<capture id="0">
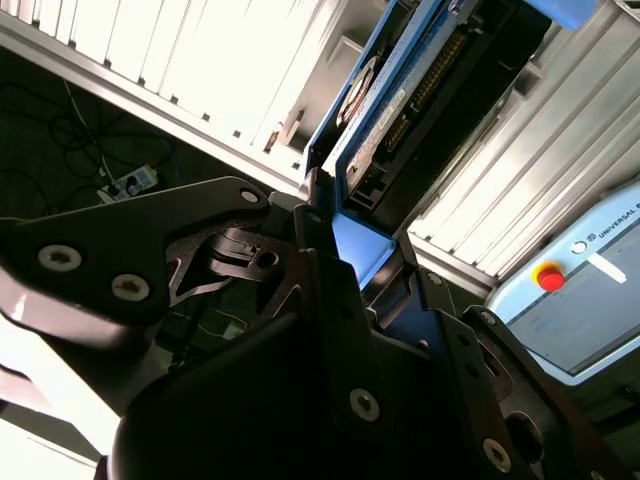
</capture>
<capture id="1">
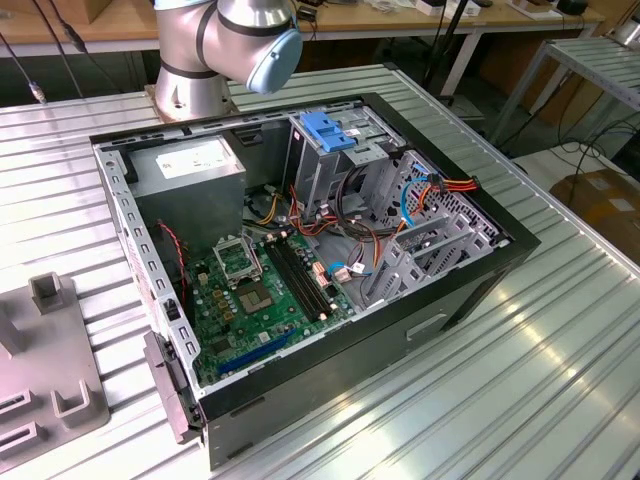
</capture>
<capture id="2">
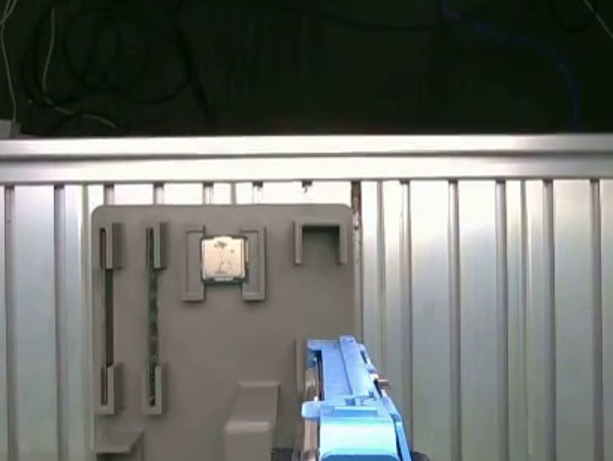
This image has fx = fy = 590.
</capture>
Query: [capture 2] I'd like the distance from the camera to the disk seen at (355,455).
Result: 12.8 cm
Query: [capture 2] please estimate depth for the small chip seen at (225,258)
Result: 46.0 cm
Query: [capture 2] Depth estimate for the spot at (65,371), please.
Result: 47.6 cm
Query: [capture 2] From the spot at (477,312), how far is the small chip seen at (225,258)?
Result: 21.1 cm
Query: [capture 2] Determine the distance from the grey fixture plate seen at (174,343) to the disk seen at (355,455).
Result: 36.2 cm
